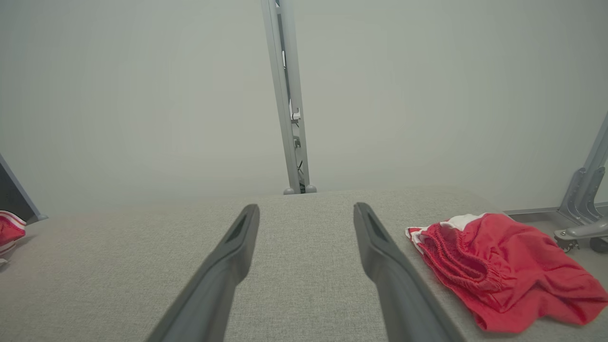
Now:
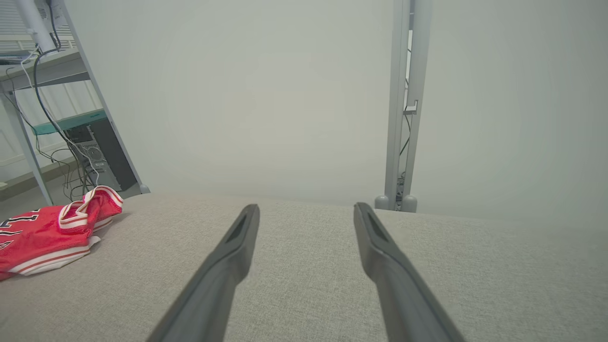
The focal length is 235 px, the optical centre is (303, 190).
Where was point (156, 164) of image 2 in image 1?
[54, 189]
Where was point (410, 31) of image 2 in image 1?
[283, 52]
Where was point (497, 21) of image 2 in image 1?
[342, 45]
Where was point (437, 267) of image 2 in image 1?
[304, 220]
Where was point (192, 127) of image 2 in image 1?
[92, 145]
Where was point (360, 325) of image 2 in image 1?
hidden
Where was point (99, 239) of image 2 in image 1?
[6, 261]
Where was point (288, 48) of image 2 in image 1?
[182, 66]
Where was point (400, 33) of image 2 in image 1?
[275, 53]
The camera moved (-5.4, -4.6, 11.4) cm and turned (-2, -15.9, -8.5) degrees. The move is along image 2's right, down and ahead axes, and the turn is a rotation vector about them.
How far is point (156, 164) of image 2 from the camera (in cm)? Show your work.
Match in image 1: (54, 189)
Lens distortion: too large to triangulate
Depth by eye ≈ 90.7 cm
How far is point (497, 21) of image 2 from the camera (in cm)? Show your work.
Match in image 1: (342, 45)
Lens distortion: too large to triangulate
Depth by eye ≈ 43.7 cm
